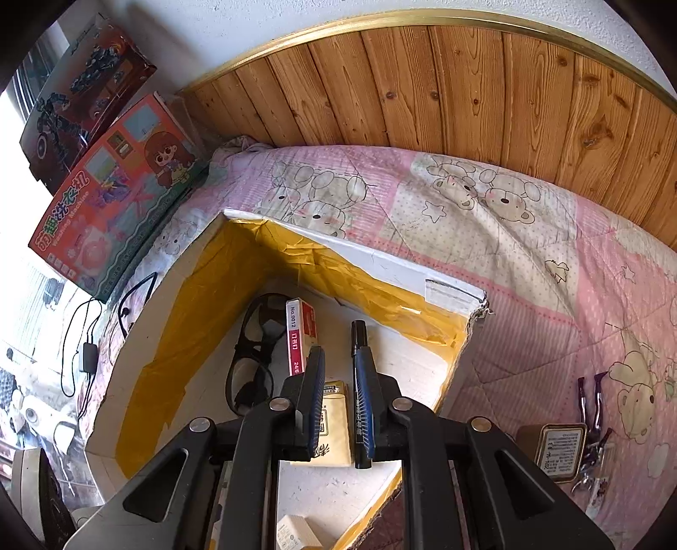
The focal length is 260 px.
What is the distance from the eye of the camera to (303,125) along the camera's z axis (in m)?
0.419

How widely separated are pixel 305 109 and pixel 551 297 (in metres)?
0.465

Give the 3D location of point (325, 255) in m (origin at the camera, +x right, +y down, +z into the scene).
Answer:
(-0.009, -0.021, 0.177)

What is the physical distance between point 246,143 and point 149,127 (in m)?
0.269

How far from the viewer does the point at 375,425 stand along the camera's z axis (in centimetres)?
7.2

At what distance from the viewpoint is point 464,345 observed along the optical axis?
100 millimetres

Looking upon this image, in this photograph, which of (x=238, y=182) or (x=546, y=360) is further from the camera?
(x=238, y=182)

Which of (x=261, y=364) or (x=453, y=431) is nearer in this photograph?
(x=453, y=431)

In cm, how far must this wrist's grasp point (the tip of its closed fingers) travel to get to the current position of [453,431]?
7.3

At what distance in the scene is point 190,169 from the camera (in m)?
0.560

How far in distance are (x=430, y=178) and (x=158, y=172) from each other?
618 millimetres

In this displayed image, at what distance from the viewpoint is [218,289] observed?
0.243 metres

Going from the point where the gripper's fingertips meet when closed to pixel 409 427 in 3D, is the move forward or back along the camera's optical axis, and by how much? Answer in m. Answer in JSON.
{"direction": "back", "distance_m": 0.061}

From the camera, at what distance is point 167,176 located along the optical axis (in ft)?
1.697

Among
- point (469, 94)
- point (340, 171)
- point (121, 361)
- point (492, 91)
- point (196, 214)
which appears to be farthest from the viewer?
point (196, 214)

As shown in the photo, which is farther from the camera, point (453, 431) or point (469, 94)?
point (469, 94)

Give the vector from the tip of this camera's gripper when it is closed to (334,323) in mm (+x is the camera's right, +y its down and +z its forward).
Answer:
(-5, -1, 127)

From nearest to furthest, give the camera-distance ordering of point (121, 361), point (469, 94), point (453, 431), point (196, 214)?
point (453, 431) → point (121, 361) → point (469, 94) → point (196, 214)

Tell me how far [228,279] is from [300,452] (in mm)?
217

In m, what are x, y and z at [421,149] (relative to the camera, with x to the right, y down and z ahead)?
(0.131, -0.217, 0.354)

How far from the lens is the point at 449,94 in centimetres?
24.8

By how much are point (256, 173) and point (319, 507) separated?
513 mm

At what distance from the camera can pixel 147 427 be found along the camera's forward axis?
198 millimetres

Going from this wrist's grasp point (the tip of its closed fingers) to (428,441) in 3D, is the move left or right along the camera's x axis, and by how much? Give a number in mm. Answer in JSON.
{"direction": "right", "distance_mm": 24}

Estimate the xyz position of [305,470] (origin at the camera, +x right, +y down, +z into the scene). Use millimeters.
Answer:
(-30, 165, 192)

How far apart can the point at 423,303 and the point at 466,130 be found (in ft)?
0.959

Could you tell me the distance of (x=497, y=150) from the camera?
0.919 feet
